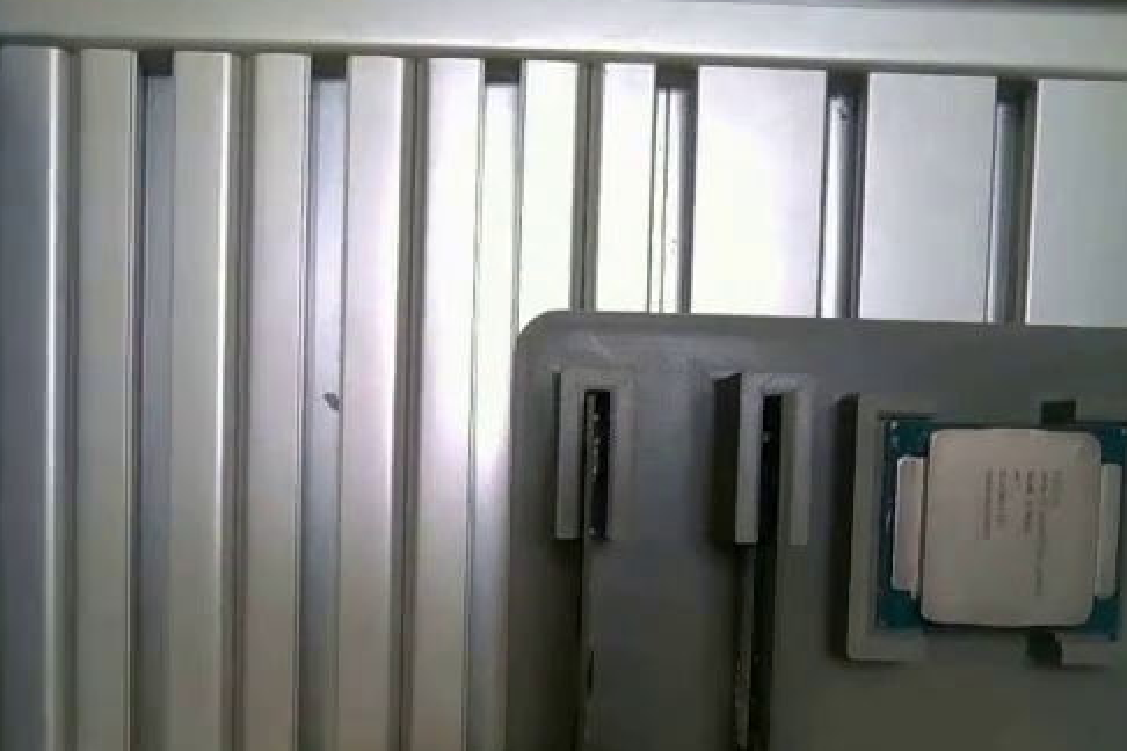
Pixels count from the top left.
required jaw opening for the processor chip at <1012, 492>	3.8 cm
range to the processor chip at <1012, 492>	19.2 cm
